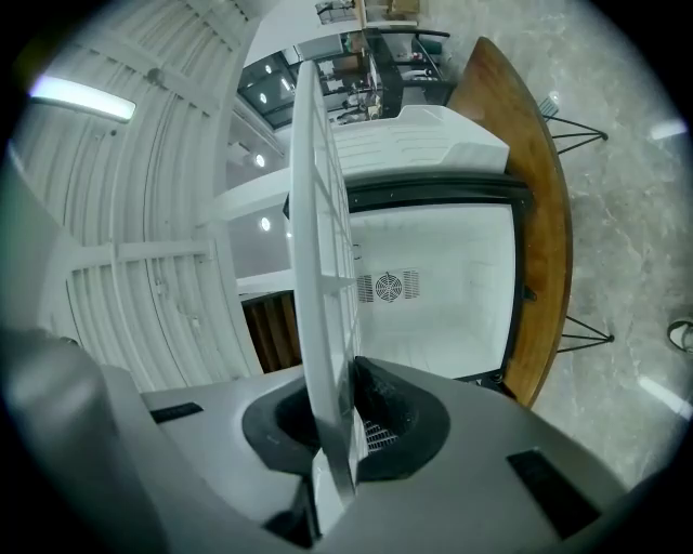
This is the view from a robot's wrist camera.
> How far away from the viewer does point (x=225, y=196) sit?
130 centimeters
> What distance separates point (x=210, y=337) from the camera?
146 centimeters
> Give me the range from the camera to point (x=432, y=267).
47 centimeters
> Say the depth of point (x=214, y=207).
134 centimeters
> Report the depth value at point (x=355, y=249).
49 centimeters
